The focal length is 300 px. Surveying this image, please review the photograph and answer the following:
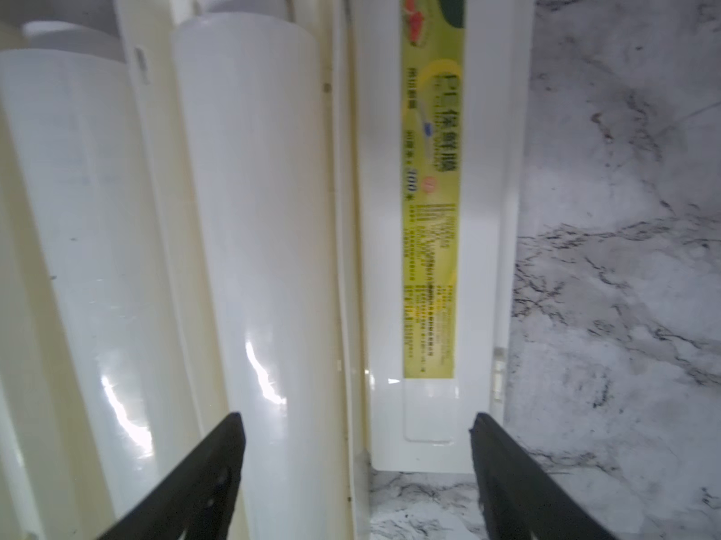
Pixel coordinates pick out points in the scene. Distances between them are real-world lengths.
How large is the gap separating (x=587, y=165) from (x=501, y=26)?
0.091 m

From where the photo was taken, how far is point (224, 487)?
0.084m

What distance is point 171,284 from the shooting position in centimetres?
15.1

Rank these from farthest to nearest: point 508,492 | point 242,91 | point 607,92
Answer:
point 607,92 > point 242,91 > point 508,492

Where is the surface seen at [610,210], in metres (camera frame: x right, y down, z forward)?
(0.149, -0.033, 0.180)

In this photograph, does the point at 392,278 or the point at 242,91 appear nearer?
the point at 242,91

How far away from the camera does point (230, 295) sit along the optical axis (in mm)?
136

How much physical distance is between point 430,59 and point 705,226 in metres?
0.189

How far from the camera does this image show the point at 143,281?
14.7 centimetres

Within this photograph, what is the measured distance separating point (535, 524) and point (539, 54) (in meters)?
0.198

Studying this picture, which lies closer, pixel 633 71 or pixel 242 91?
pixel 242 91

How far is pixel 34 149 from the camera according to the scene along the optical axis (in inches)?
5.03

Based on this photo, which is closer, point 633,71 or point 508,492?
point 508,492

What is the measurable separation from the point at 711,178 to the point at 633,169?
4.4 cm

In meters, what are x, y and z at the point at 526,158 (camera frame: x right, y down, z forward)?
(0.097, -0.061, 0.176)

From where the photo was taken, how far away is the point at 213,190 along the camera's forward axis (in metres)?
0.128

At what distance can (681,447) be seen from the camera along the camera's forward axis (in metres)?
0.214

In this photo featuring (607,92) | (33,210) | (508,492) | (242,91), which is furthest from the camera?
(607,92)

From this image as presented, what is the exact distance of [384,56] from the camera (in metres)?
0.138

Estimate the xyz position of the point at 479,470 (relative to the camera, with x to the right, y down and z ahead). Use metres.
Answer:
(0.035, 0.056, 0.091)

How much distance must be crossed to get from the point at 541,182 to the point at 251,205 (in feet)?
0.536

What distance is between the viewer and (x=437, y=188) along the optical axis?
15.1 cm

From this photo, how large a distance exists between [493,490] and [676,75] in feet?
0.722
